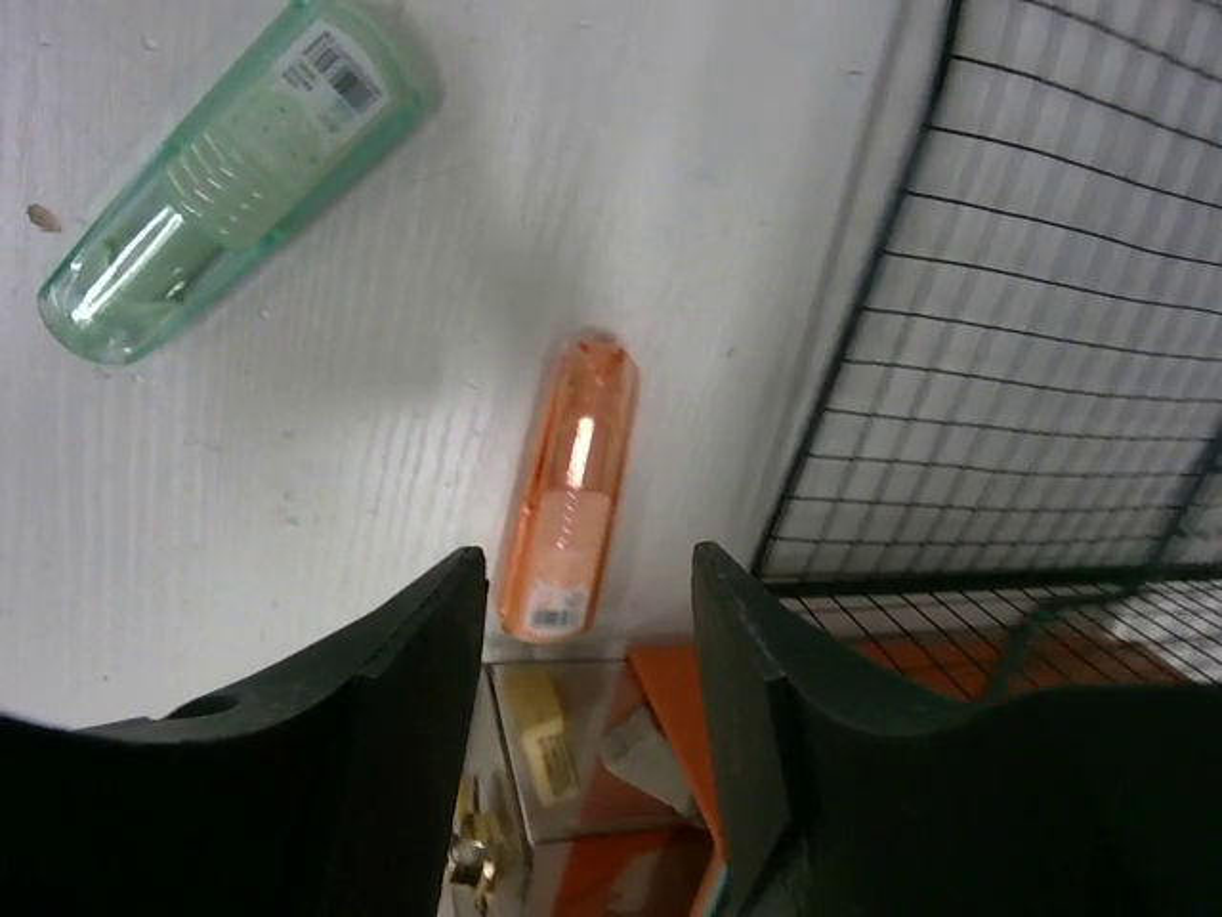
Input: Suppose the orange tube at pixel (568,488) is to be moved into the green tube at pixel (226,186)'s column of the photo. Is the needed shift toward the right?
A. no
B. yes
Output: A.
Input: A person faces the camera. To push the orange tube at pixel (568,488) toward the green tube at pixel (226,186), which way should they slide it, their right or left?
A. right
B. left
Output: A.
